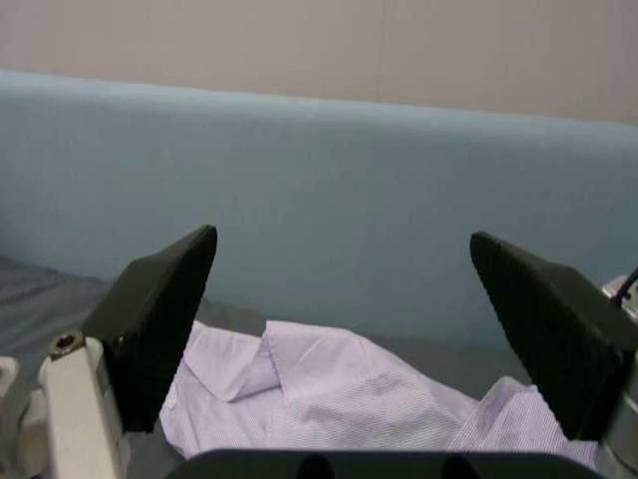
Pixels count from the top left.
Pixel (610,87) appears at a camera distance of 46.3 cm.
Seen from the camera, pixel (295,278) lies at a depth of 47.1 cm.
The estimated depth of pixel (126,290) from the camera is 8.7 cm.
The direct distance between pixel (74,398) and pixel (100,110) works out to 50.2 cm.
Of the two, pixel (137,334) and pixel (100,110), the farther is pixel (100,110).
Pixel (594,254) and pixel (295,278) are 38.2 cm apart.
